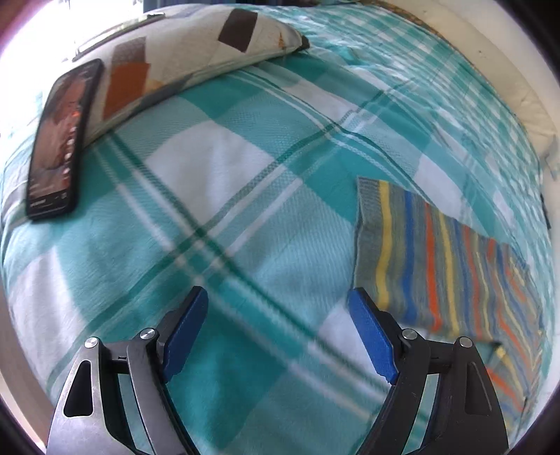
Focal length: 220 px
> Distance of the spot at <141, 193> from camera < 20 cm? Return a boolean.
true
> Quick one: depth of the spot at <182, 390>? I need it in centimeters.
8.5 cm
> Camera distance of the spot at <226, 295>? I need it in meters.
0.117 m
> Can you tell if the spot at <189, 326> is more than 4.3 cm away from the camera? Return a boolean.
true
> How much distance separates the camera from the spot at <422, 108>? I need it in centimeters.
27.4 cm
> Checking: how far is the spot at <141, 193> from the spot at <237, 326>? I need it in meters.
0.109 m
